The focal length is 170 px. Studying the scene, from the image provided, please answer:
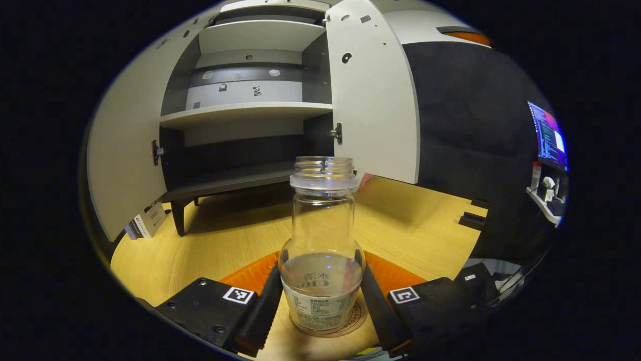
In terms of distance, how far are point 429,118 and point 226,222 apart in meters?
0.777

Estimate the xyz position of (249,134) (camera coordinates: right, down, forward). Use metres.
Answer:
(-0.258, -0.189, 0.537)

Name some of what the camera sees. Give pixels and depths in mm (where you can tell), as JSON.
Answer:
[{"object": "white cabinet", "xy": [251, 110], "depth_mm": 333}, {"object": "lit monitor", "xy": [548, 133]}, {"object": "round brown coaster", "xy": [353, 323]}, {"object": "small box", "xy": [145, 221]}]

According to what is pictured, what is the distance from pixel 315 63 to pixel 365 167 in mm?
476

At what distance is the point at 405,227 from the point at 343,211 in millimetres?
305

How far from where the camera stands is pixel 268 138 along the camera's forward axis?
1.876ft

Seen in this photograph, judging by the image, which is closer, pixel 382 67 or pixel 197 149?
pixel 382 67

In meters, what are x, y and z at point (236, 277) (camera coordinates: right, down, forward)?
(-0.059, 0.077, 0.085)

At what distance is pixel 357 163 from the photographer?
0.363m

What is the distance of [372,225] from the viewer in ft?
1.140

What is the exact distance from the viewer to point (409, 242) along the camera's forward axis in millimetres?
265

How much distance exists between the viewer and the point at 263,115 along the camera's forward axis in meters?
0.421

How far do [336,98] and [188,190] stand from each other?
442mm

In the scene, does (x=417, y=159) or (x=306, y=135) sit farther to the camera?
(x=306, y=135)

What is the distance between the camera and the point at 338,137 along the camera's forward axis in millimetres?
401

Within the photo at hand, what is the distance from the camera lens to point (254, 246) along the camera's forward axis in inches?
11.01

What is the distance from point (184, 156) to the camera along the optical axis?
1.450 ft
